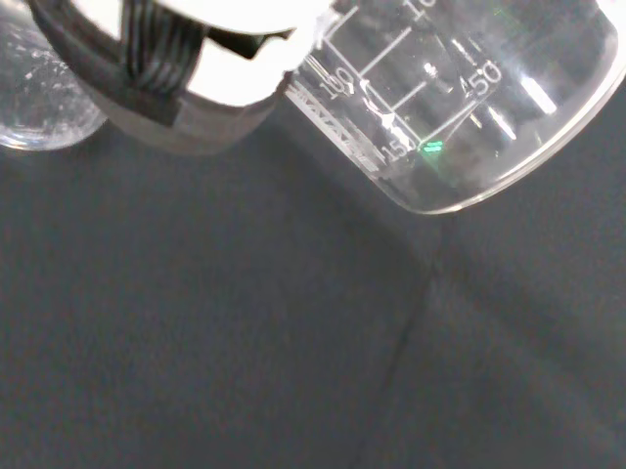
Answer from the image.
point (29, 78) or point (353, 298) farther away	point (353, 298)
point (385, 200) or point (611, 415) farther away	point (611, 415)
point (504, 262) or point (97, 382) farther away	point (504, 262)
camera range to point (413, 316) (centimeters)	32.4
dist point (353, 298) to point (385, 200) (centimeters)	6.0
